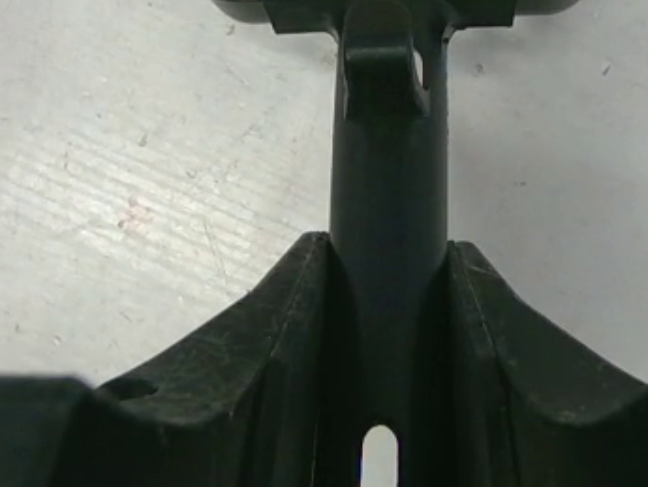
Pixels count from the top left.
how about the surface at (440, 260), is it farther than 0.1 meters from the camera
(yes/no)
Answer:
Yes
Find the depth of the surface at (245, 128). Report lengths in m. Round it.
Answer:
Approx. 0.22 meters
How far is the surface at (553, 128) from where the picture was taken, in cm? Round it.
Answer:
Approx. 21 centimeters
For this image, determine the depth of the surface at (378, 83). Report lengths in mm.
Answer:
Approx. 129 millimeters
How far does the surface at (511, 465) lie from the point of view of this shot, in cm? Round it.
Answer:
Approx. 7 centimeters
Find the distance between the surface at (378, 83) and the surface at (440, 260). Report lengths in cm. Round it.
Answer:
Approx. 3 centimeters
